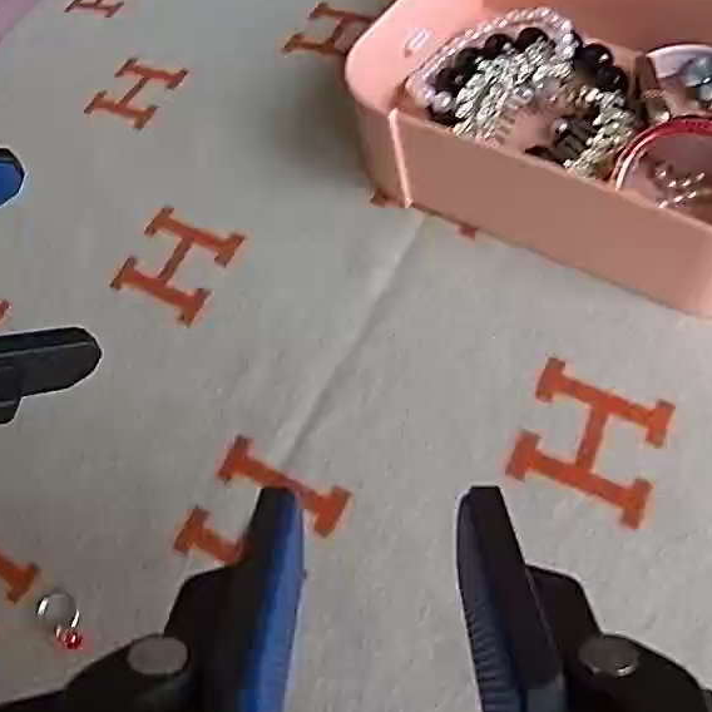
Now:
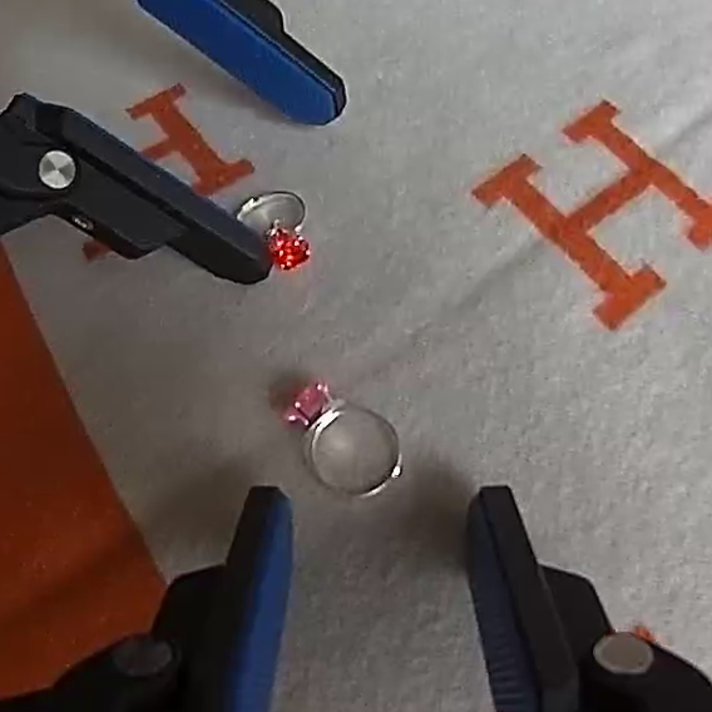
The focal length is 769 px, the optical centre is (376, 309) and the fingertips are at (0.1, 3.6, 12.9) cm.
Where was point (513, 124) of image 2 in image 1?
[183, 482]
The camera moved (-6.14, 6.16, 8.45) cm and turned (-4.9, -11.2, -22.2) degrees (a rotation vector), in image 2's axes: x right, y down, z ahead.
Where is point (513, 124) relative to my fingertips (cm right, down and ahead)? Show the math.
In image 1: (183, 482)
Lens distortion: small
Corrected for the turn = (183, 482) rotated by (4.9, 11.2, 22.2) degrees = (299, 357)
Shift in y = 357 - 124 = 233 px
Pixels from centre = 357 - 309 = 48 px
Depth = (focal length * move down - pixels from centre * move ahead) / shift = (769 * 6.16 - 48 * 8.45) / 233 = (4737.04 - 405.6) / 233 = 4331.44 / 233 = 18.6 cm
Right of the camera ≈ 3.4 cm
Down from the camera ≈ -4.6 cm
Offset = (right, down, depth) - fingertips = (3.4, -4.6, 18.6) - (0.1, 3.6, 12.9) = (3.3, -8.2, 5.7) cm
Between the fingers? no
